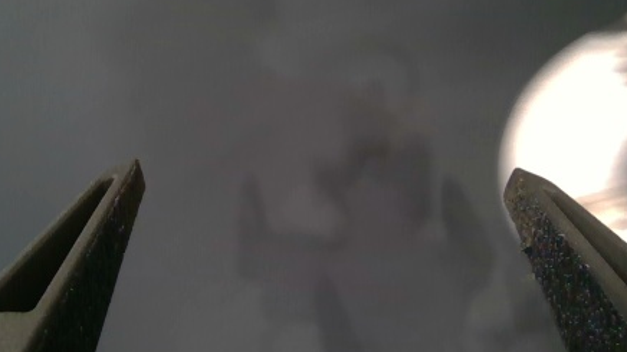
**Question:** Give me the depth of the disc at (574, 122). Reply in plain English.
**Answer:** Somewhere near 23.7cm.

**Question:** Who's farther from the camera here, pixel (560, 63) or pixel (49, 255)? Reply in plain English.
**Answer:** It would be pixel (560, 63).

**Question:** What distance is pixel (378, 78) from the camera at? Reply in plain English.
**Answer:** Somewhere near 24.8cm.

**Question:** Could you estimate how far pixel (399, 196) is from the camera? Reply in plain English.
**Answer:** It's 25.1cm away.

**Question:** Work out how far pixel (456, 89) is from the camera's viewpoint. Reply in plain English.
**Answer:** Approximately 24.5cm.

